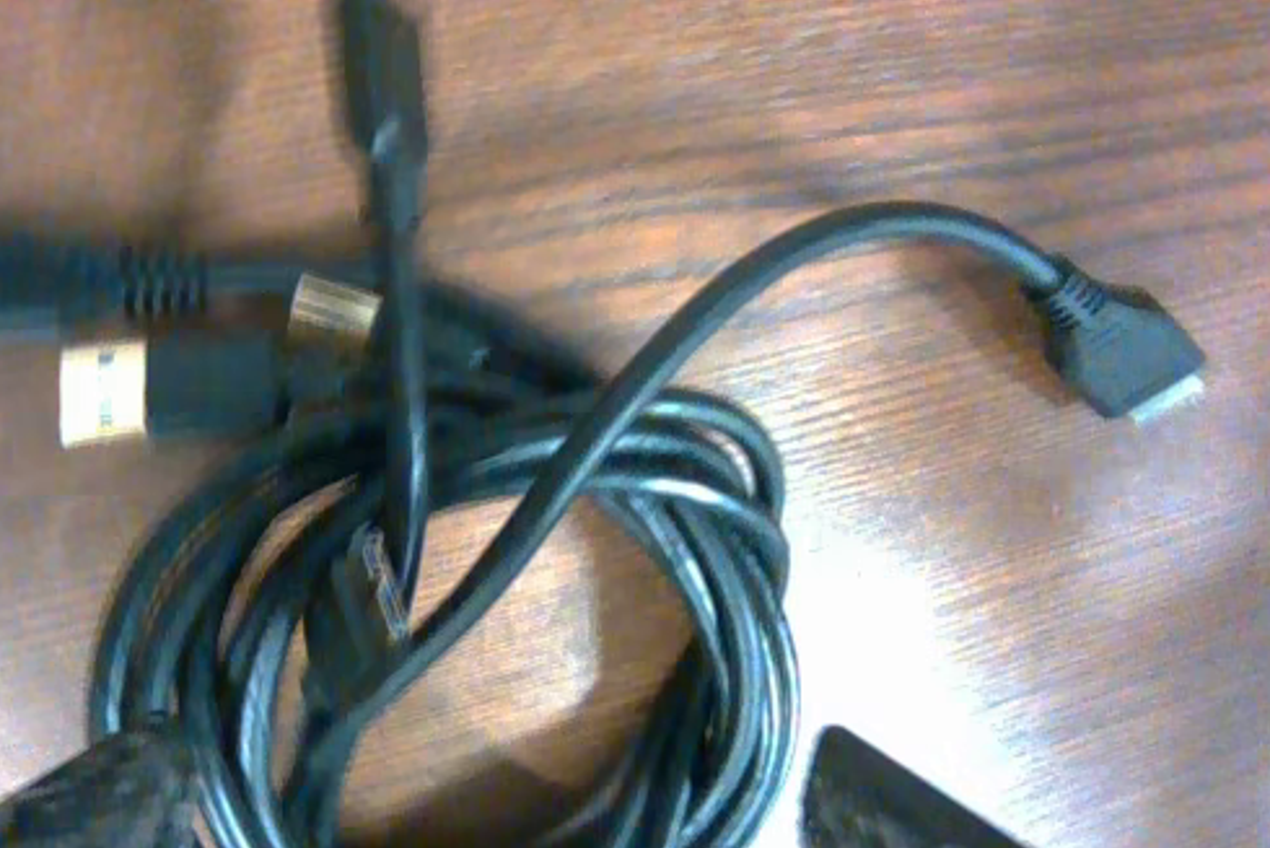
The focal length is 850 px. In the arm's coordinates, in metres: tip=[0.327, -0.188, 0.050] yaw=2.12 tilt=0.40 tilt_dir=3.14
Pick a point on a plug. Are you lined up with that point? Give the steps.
Plug: at (1123, 356)
Spot straight below the gripper: (433, 610)
Error right in the image ≈ 0.136 m
Error up in the image ≈ 0.048 m
Image right, in the arm's axes = (cos(yaw), sin(yaw)) = (cos(2.12), sin(2.12)) = (-0.522, 0.853)
Image up, in the arm's axes = (-sin(yaw), cos(yaw)) = (-0.853, -0.522)
Move = error right × image right + error up × image up = 0.136 × (-0.522, 0.853) + 0.048 × (-0.853, -0.522) = (-0.112, 0.091) m
Target = tip + move = (0.327, -0.188) + (-0.112, 0.091) = (0.215, -0.097) m
Distance to move = √((-0.112)² + 0.091²) = 0.144 m
Lined up (within 0.02 m)? 0.144 ≥ 0.02, so no
